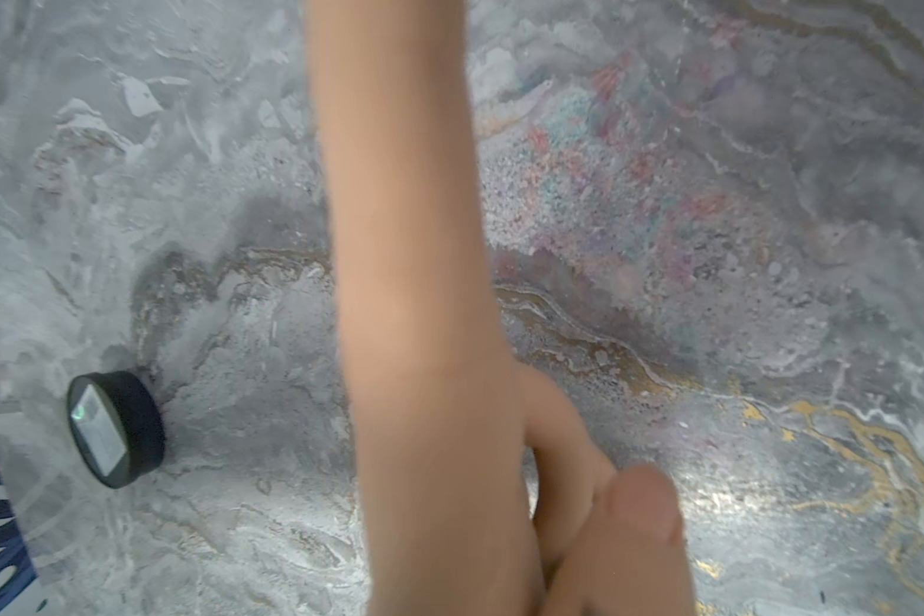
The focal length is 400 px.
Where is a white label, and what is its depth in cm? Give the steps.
Pixel: (93, 420)
Opposite edges: (80, 398), (116, 464)
Size in the image = √((116 - 80)² + (464 - 398)²) = 75 px
Real size ≈ 5.4 cm
Distance from the camera = focal length · real size / size in the image = 400 · 5.4 / 75 = 28.8 cm
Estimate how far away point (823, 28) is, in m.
0.12
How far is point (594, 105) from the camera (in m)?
0.15
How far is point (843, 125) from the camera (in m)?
0.12
